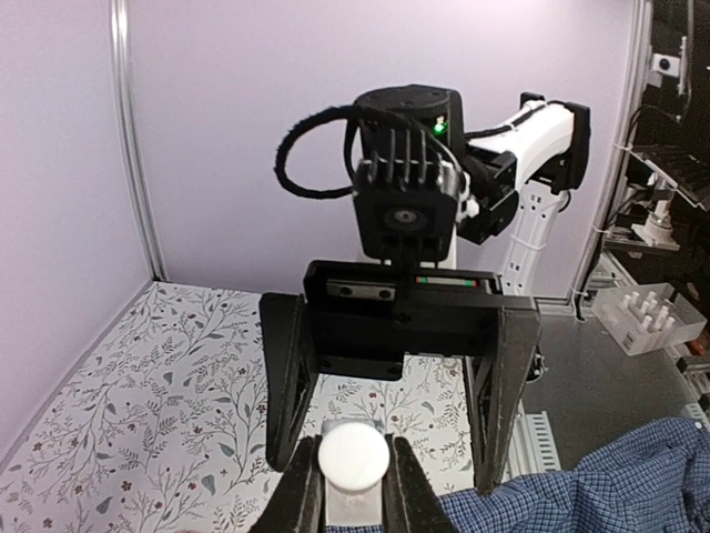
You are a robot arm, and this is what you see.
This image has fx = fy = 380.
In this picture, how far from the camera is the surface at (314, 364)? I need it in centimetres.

20.2 centimetres.

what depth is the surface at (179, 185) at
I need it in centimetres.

77.8 centimetres.

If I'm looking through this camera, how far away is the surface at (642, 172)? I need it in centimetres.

60.5 centimetres.

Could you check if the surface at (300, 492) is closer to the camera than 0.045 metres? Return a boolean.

False

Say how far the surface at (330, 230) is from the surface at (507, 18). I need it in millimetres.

545 millimetres.

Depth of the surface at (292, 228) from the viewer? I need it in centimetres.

79.4 centimetres.

